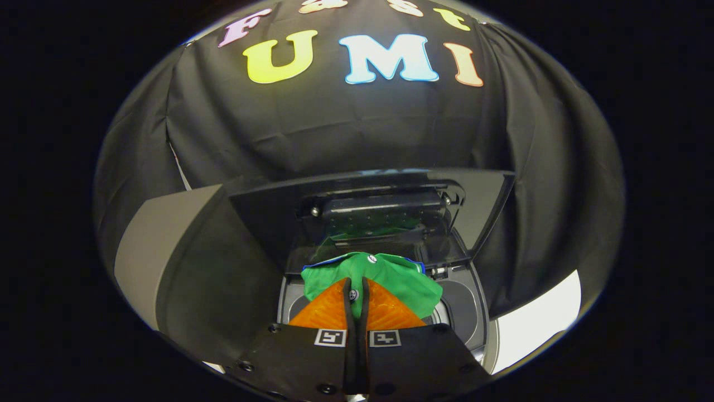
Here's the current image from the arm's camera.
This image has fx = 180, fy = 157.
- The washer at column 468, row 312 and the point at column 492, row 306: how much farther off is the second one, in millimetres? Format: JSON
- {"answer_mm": 460}
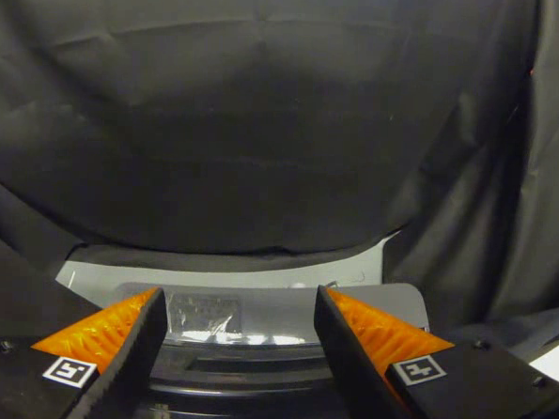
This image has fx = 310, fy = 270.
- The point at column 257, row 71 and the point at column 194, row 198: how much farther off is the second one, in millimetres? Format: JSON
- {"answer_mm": 285}
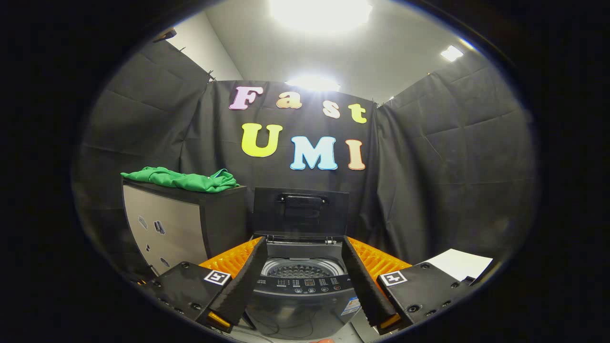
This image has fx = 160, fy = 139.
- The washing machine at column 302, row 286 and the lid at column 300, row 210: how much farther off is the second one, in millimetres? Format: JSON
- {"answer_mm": 275}
